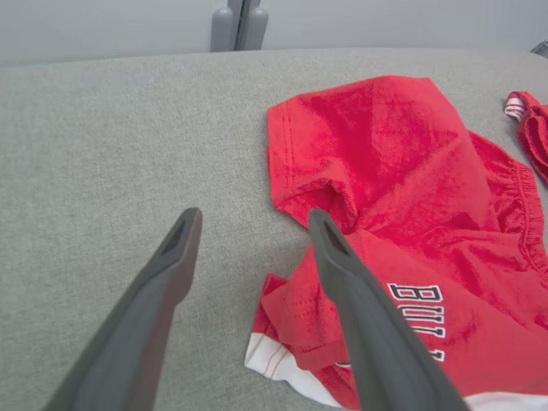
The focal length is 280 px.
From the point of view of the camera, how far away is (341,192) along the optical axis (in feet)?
0.657

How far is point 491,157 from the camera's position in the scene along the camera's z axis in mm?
266

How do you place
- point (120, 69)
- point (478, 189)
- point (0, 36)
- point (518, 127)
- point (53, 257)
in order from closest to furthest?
point (53, 257) < point (478, 189) < point (120, 69) < point (518, 127) < point (0, 36)

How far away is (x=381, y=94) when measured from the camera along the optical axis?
0.674 feet

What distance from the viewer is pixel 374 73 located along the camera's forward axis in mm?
333

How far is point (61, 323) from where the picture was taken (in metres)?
0.166

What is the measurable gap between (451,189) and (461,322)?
0.093 metres

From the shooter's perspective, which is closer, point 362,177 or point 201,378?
point 201,378

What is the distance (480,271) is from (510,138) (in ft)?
0.720

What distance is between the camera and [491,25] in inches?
29.64

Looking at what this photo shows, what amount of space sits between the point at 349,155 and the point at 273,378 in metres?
0.164

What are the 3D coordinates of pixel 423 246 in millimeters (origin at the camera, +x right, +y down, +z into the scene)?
(114, 31, 218)

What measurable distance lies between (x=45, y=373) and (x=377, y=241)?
204 mm

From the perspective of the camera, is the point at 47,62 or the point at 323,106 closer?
the point at 323,106

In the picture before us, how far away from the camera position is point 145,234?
0.197 m

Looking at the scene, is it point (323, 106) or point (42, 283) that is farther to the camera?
point (323, 106)

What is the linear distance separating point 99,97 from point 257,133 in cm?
14.4

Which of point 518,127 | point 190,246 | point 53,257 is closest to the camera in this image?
point 190,246

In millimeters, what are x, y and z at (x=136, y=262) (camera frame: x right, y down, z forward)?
(-92, 38, 188)

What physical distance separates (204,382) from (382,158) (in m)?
0.190

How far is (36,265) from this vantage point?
17.5 cm

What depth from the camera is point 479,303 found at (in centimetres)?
15.9

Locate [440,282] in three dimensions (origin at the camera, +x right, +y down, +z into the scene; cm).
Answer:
(9.1, 4.2, 15.7)
